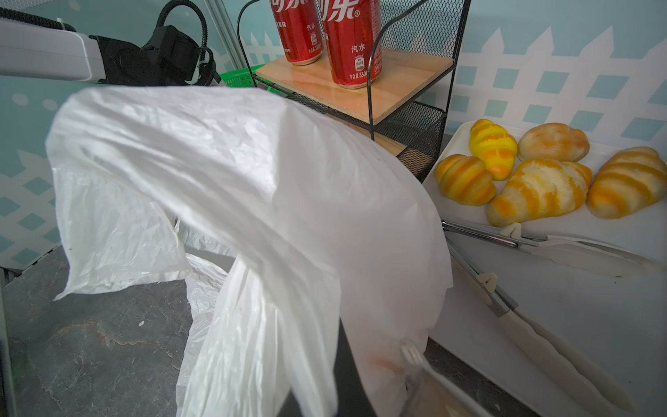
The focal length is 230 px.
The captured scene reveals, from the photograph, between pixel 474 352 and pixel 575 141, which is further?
pixel 575 141

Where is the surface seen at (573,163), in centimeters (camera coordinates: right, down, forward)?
(33.3, -4.5, 31.6)

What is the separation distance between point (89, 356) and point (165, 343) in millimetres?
120

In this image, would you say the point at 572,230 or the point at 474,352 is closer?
the point at 474,352

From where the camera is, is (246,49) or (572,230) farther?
(246,49)

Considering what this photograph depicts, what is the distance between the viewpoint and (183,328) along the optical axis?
328mm

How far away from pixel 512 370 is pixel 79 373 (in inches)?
20.95

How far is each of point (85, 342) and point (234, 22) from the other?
2.475 feet

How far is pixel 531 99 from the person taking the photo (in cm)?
38.1

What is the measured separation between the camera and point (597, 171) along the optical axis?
0.33 m

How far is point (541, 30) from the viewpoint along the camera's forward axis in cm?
32.5

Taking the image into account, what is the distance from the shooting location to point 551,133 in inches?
13.32

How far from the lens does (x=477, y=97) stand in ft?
1.39

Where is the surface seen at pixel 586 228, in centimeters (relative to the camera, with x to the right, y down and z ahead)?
(32.4, 3.4, 29.1)

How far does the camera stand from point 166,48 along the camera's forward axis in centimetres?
40.7

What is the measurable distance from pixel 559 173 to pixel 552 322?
0.564ft

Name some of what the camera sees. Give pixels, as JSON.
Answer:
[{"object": "white plastic bag", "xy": [253, 181]}]

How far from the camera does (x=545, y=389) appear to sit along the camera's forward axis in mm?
211
